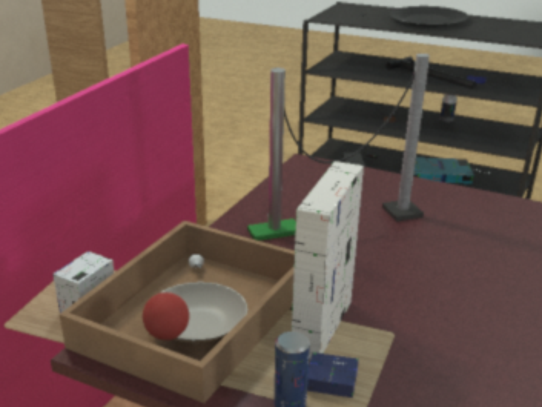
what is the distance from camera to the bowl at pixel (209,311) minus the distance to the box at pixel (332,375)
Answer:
By about 0.20 m.
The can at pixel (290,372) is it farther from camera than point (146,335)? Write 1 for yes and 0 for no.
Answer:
0
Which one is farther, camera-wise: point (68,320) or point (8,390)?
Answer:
Point (8,390) lies farther out.
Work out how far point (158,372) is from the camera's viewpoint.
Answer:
About 1.20 m from the camera.
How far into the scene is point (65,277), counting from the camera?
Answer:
Roughly 1.34 m.
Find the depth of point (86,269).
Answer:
The depth is 1.37 m.
